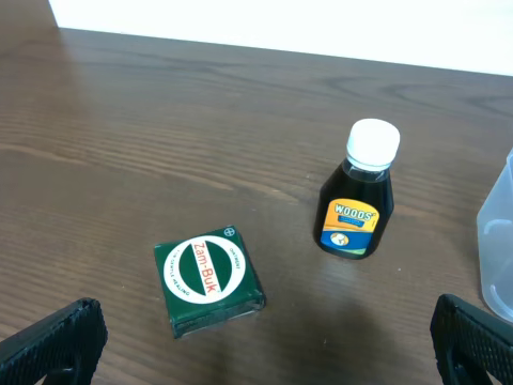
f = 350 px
Would nudging the white cap at [375, 135] a little to the right in the camera's view make the gap between the white cap at [375, 135] and the gripper larger or smaller? Format: JSON
Answer:
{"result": "larger"}
In the unaltered camera image, is the dark bottle at [356, 193] to the right or left of the gripper? Format: JSON
Answer:
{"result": "right"}
With x increasing rightward, is the step dx from the image centre to the white cap at [375, 135] positive? Format: JSON
Answer:
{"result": "yes"}
